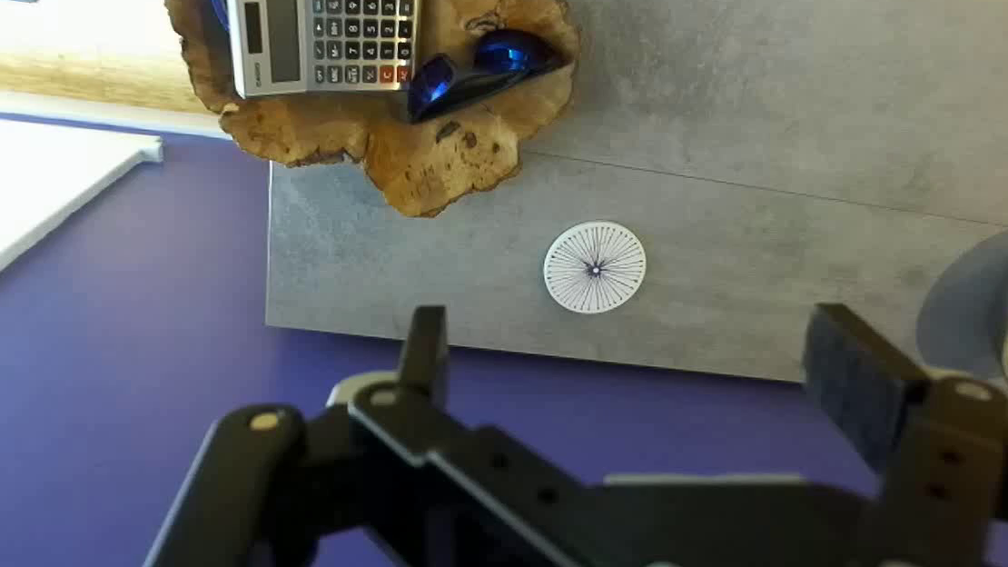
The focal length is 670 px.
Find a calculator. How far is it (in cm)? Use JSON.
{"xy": [322, 9], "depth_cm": 50.3}
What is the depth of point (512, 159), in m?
0.566
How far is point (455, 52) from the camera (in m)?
0.545
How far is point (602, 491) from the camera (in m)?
0.087
